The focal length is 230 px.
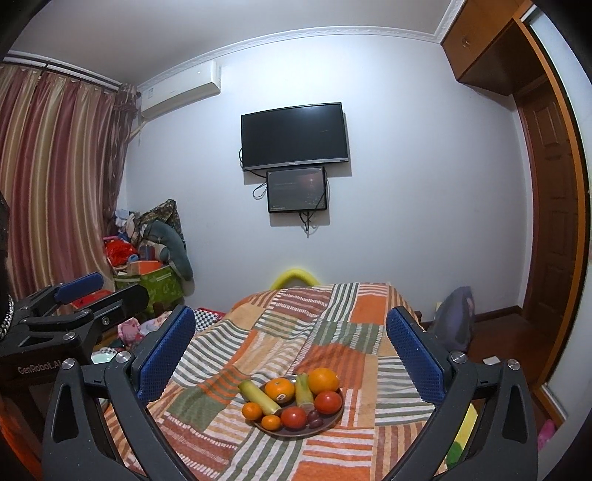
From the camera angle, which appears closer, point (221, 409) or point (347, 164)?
point (221, 409)

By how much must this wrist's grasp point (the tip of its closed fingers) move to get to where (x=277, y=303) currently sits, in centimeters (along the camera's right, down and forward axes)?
(-4.3, 17.6, 68.2)

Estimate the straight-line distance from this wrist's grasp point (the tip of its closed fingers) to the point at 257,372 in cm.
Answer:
46.3

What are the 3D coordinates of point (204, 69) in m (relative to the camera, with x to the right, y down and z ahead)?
(-0.702, -1.448, 1.372)

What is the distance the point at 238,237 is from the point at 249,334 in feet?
3.563

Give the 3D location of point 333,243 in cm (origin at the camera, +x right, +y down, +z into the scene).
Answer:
(30.2, -1.2, 155.0)

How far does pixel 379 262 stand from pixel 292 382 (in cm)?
123.2

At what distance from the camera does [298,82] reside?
1.402m

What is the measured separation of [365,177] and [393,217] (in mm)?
330

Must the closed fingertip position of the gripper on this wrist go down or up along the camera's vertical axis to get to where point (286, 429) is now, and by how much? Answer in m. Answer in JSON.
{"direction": "down", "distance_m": 0.300}

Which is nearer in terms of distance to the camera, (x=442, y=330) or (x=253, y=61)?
(x=442, y=330)

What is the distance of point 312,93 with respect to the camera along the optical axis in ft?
4.592

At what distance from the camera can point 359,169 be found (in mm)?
1434

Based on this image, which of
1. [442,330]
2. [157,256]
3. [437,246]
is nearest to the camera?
[442,330]

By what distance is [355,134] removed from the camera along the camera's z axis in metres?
1.397

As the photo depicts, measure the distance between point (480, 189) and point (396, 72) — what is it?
3.611 feet

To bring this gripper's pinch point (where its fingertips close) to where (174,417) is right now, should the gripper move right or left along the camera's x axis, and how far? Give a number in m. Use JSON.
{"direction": "left", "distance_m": 0.232}

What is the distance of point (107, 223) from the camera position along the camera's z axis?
63.50 inches

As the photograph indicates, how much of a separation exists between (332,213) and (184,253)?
1.172 metres

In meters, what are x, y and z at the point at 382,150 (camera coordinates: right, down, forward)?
(0.633, -0.646, 1.379)

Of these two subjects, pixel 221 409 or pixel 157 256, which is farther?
pixel 157 256

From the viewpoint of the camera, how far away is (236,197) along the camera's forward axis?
5.350 feet

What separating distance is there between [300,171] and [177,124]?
47.95 inches

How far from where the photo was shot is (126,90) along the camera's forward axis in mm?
1433

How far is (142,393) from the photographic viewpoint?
58mm

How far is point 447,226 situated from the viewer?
1358mm

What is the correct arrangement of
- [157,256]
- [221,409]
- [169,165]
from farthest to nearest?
[169,165] → [157,256] → [221,409]
